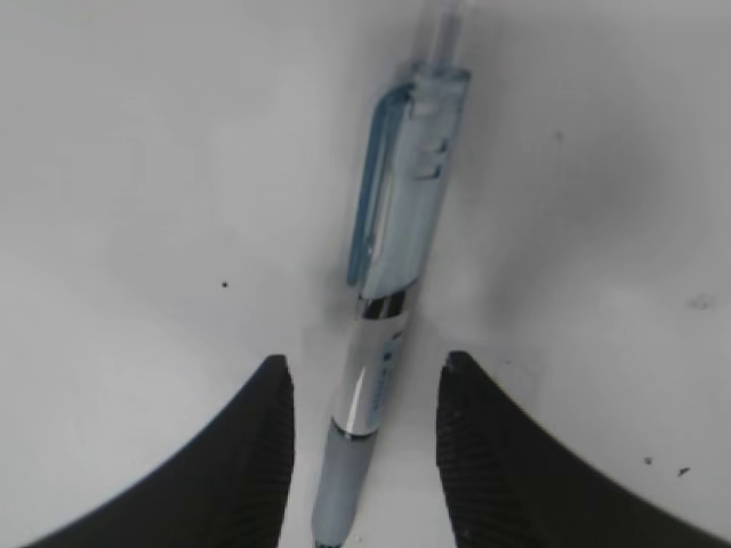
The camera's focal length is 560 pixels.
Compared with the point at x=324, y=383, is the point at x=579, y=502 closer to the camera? yes
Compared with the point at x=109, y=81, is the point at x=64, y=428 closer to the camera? no
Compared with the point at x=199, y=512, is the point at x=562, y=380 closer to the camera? no
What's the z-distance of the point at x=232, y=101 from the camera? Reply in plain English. The point at x=232, y=101 sits about 11 centimeters away.
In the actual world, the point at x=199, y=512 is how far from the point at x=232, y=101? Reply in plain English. It's about 8 centimeters.
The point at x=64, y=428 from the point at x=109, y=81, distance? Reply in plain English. Close to 10 centimeters.
